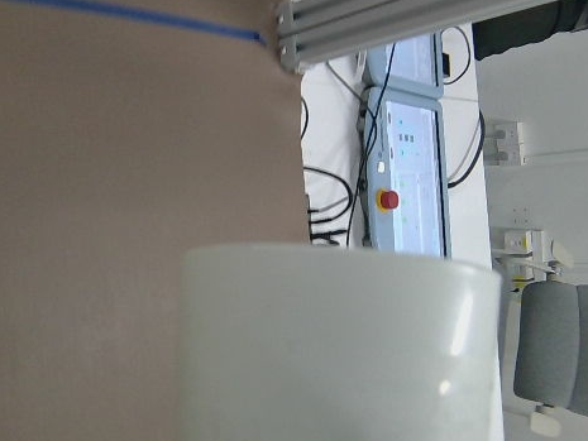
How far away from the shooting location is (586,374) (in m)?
1.951

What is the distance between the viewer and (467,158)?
115.5 cm

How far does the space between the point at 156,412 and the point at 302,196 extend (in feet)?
0.862

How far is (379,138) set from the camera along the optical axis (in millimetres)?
875

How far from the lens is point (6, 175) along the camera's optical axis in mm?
388

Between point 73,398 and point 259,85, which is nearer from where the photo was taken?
point 73,398

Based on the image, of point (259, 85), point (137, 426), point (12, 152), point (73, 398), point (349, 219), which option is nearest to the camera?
point (12, 152)

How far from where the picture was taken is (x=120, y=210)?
0.454 m

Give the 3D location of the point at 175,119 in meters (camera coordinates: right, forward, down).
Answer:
(-0.102, 0.497, -0.087)

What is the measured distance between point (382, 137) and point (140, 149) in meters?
0.487

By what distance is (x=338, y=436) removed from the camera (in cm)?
12.0

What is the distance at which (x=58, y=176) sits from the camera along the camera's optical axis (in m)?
0.416

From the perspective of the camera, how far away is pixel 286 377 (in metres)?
0.121

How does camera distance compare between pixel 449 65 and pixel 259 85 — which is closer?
pixel 259 85

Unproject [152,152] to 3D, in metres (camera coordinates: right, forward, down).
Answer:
(-0.117, 0.478, -0.057)

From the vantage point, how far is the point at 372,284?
0.119m

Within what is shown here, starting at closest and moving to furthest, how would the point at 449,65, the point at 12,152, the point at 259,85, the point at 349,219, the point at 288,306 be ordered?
the point at 288,306 → the point at 12,152 → the point at 259,85 → the point at 349,219 → the point at 449,65

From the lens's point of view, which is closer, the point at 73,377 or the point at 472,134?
the point at 73,377

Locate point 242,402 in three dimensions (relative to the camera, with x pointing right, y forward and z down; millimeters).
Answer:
(-11, 126, 39)

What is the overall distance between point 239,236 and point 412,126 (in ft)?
1.613

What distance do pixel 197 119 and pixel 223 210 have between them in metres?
0.086

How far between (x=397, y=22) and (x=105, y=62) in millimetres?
248

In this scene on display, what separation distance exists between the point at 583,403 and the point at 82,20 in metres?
1.985
